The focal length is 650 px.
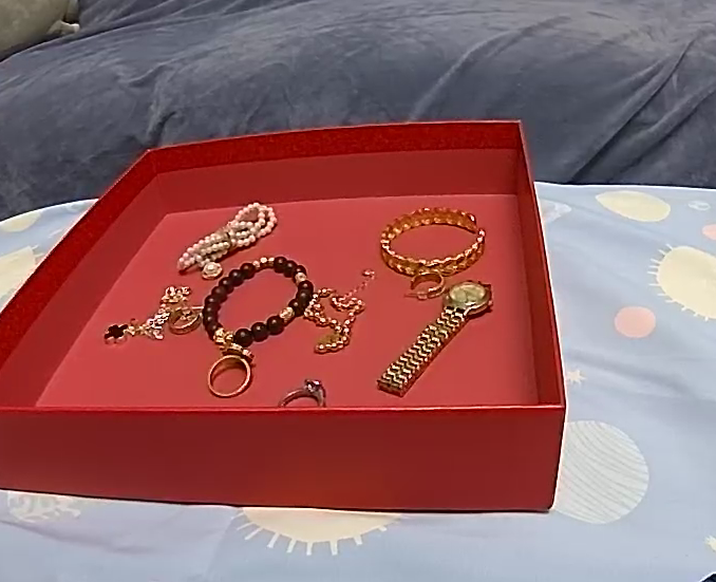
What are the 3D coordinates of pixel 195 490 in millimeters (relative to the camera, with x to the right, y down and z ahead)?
(-59, 69, 221)

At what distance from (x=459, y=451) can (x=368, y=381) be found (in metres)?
0.087

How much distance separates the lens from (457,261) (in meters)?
0.325

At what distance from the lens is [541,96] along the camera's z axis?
77.1 cm

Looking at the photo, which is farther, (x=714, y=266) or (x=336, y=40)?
(x=336, y=40)

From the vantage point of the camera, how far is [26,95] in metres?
0.916

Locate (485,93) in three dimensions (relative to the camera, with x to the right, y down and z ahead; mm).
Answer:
(153, -252, 783)

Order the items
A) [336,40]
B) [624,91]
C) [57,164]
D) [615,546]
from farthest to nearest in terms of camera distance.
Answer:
[57,164]
[336,40]
[624,91]
[615,546]

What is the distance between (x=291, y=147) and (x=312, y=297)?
0.120 metres

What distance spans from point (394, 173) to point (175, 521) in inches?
9.92

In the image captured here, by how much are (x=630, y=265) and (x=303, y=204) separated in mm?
204

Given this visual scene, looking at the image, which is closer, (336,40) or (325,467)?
(325,467)

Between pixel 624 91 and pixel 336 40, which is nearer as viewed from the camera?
pixel 624 91

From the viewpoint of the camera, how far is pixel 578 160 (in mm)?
781

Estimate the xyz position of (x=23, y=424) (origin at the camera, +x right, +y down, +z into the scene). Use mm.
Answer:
(-124, 44, 214)

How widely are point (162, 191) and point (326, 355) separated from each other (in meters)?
0.205

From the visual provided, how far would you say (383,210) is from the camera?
1.288 feet

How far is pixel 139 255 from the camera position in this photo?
0.394m

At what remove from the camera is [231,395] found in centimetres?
27.5

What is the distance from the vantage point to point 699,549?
7.22 inches

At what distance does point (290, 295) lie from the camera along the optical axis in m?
0.334

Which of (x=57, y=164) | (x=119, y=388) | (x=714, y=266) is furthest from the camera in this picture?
(x=57, y=164)

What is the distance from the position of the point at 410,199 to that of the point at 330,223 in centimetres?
5.2
